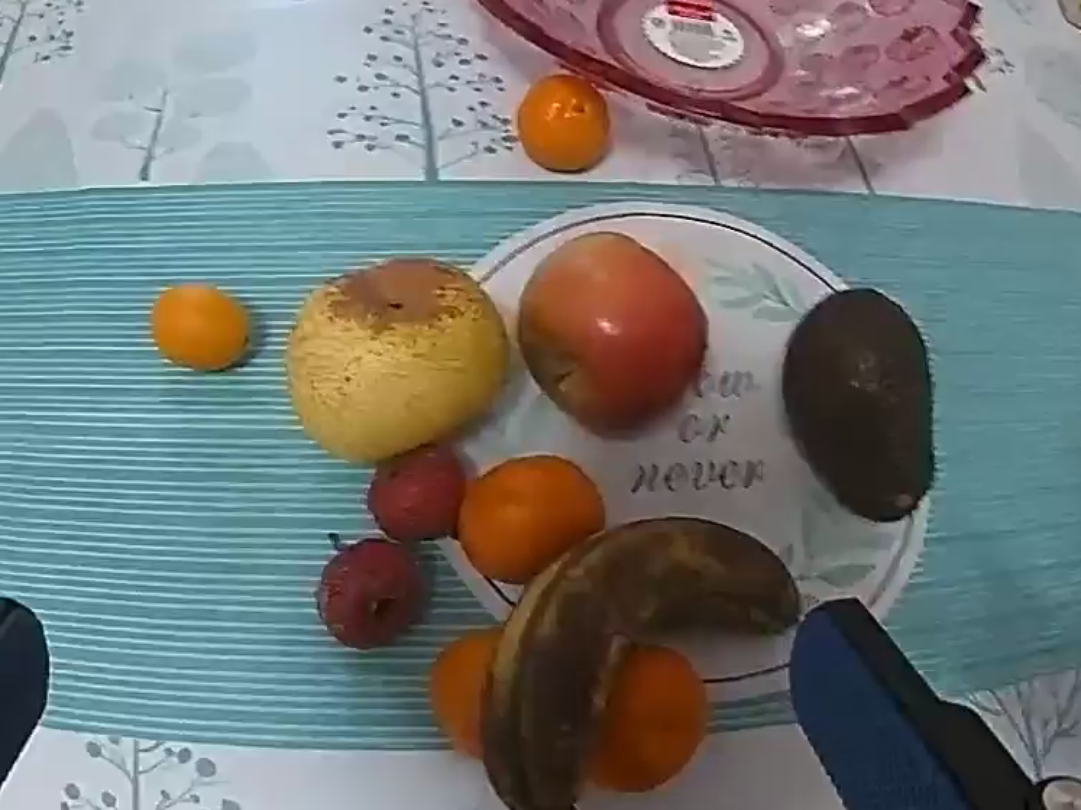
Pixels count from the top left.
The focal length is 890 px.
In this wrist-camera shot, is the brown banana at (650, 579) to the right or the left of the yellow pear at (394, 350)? right
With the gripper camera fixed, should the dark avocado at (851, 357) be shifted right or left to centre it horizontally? left
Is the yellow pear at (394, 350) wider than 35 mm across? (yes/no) yes
